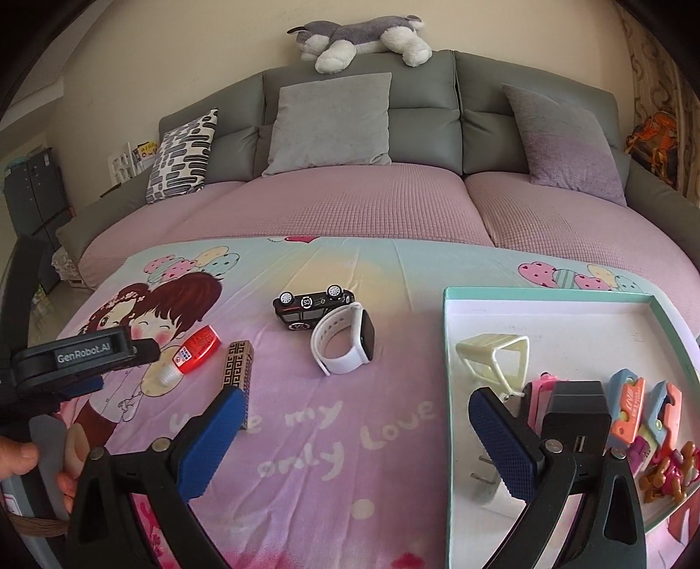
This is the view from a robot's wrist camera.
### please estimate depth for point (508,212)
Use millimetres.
451

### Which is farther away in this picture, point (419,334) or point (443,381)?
point (419,334)

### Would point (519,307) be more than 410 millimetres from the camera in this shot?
no

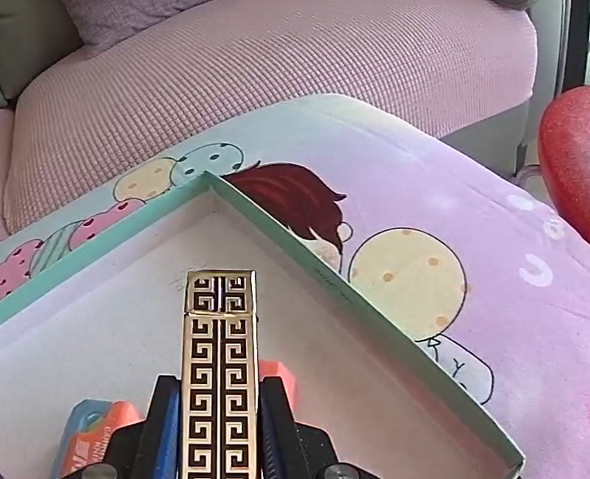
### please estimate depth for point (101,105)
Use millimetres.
477

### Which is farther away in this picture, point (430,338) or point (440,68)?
point (440,68)

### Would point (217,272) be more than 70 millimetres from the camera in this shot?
yes

